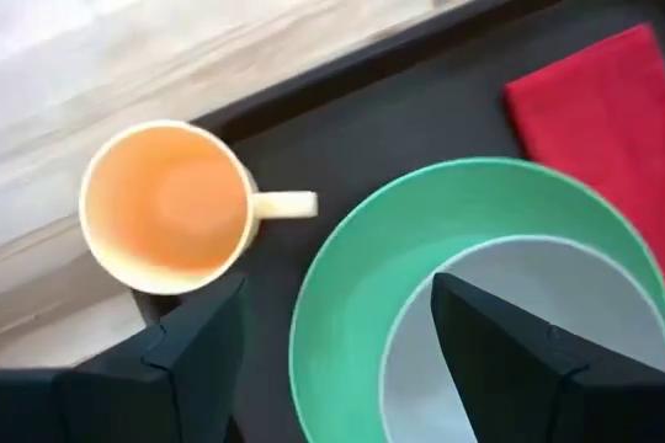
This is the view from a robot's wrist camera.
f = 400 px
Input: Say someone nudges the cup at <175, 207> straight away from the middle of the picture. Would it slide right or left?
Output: left
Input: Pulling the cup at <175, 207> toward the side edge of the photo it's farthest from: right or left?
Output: right
